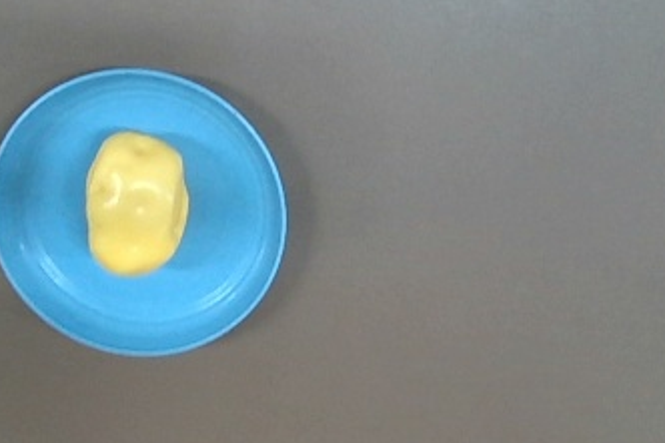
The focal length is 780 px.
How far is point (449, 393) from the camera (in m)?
0.57
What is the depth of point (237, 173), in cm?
51.9
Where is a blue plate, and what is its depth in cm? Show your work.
Position in the image: (173, 309)
Opposite edges: (137, 69), (137, 353)
Apparent span = 353 − 69 = 284 px
Actual span ≈ 19.7 cm
Depth = focal length × actual span / apparent span = 780 × 19.7 / 284 = 54.1 cm
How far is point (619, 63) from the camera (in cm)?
49.9
